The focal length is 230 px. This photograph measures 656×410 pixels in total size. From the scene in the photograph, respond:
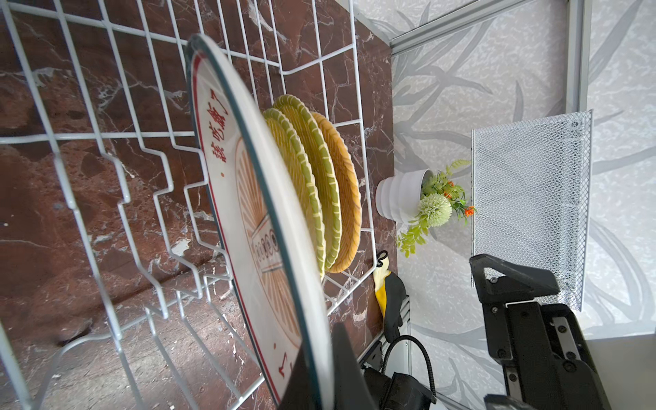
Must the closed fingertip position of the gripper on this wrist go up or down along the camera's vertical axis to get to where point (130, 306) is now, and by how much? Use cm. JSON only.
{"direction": "down", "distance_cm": 3.9}

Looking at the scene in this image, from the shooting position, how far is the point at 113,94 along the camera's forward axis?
7.99 inches

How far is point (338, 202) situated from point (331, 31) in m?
0.393

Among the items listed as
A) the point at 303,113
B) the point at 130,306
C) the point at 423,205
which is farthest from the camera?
the point at 423,205

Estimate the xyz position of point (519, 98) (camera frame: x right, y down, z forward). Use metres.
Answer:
(0.452, -0.232, 0.541)

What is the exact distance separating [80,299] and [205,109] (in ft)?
0.626

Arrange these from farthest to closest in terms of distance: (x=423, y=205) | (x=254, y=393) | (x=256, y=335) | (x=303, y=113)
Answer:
(x=423, y=205), (x=254, y=393), (x=303, y=113), (x=256, y=335)

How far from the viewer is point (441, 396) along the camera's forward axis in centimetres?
74.7

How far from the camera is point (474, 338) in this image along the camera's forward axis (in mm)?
663

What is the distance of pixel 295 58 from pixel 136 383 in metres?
0.424

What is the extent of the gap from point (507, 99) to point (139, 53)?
0.706m

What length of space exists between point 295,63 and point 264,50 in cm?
6.2

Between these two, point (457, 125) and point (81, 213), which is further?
point (457, 125)

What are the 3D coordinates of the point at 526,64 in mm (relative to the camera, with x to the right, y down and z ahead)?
(454, -299, 524)

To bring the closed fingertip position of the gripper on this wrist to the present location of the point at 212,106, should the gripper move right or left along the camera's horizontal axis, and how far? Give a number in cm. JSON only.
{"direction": "left", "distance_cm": 6.6}

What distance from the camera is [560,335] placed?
0.202 metres

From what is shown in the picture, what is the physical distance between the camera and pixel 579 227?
0.479m

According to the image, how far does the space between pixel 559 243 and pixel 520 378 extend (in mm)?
468

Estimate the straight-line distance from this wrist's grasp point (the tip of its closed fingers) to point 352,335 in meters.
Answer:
0.478

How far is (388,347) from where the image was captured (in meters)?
0.613

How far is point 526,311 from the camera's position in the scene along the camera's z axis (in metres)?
0.225

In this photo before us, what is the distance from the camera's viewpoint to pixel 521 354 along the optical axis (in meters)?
0.208

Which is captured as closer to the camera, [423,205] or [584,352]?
[584,352]

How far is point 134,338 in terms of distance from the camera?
0.719 feet

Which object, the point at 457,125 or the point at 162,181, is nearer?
the point at 162,181

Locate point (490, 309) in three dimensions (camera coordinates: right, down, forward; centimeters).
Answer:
(17.2, 10.3, 24.2)

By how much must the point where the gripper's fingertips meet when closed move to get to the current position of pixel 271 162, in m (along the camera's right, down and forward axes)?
(-0.014, -0.060, -0.040)
